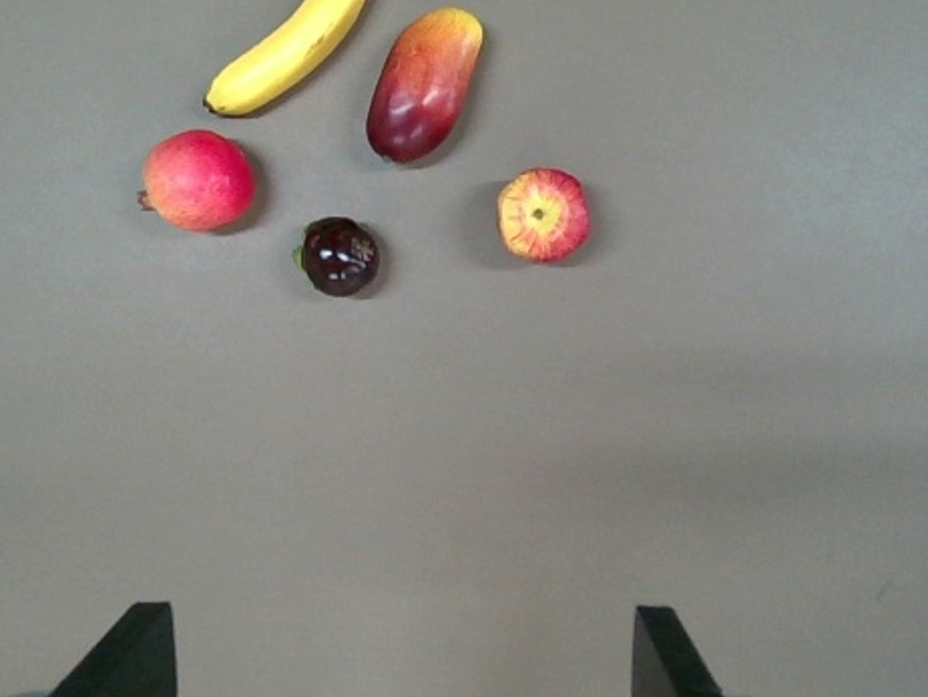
To make the banana's bounding box enclose the apple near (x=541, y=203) as well, do you extend it on the left or right side? Answer: right
Say the pink fruit near (x=197, y=177) is blown leftward. Does it drift toward the edge or the middle of the image? Answer: the edge
If this image were split down the middle into two tiles, which tile would lack the pink fruit near (x=197, y=177), left or right? Answer: right
Which appears later when sweeping across the photo from left to right, the apple or the dark fruit near (x=336, y=254)? Answer: the apple
